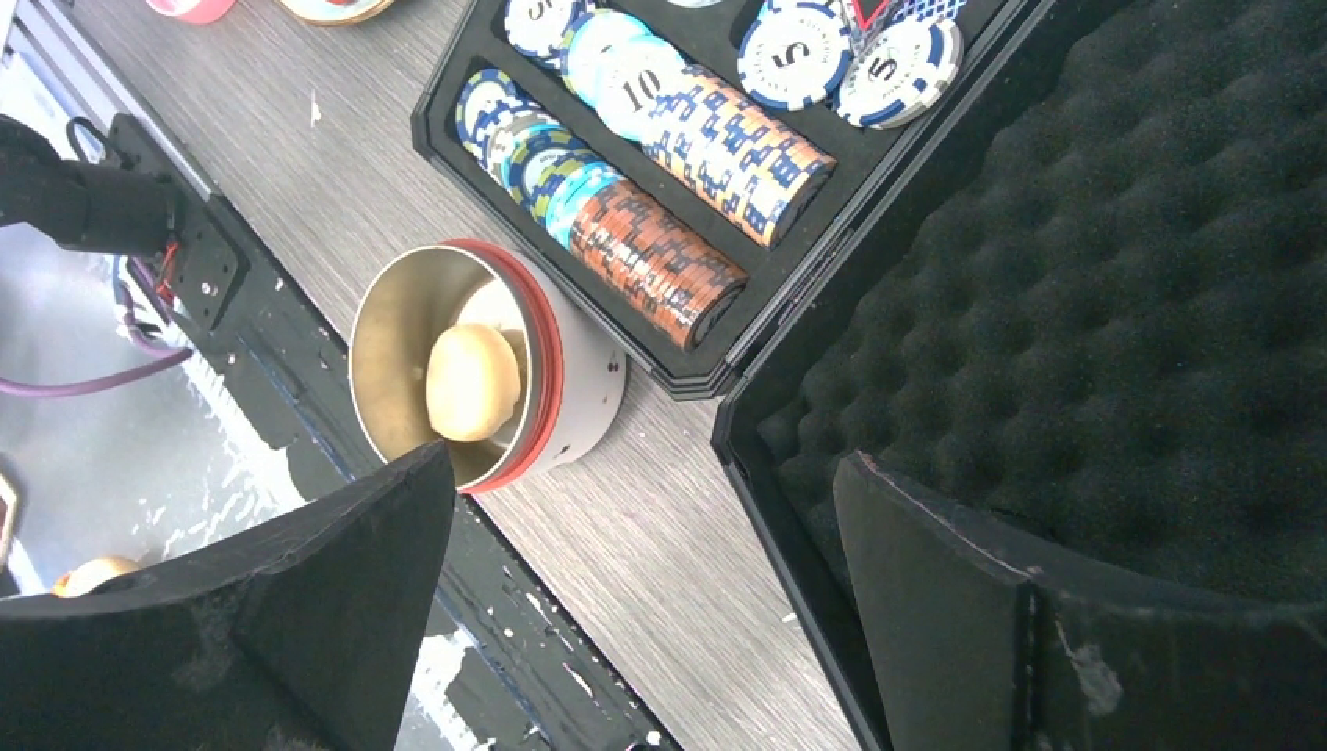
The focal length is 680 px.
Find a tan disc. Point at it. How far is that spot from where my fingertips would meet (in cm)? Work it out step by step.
Where the fingertips would meet: at (641, 466), depth: about 14.9 cm
Tan disc: at (471, 384), depth: about 32.3 cm
Forward = object depth - fingertip depth = 32.3 - 14.9 = 17.4 cm
Right of the fingertips: about -8.4 cm
Down from the fingertips: about -1.8 cm
Distance = sqrt(forward^2 + right^2 + down^2) = sqrt(17.4^2 + (-8.4)^2 + (-1.8)^2) = 19.4 cm
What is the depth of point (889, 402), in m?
0.22
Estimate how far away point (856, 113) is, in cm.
23.3
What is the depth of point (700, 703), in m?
0.34
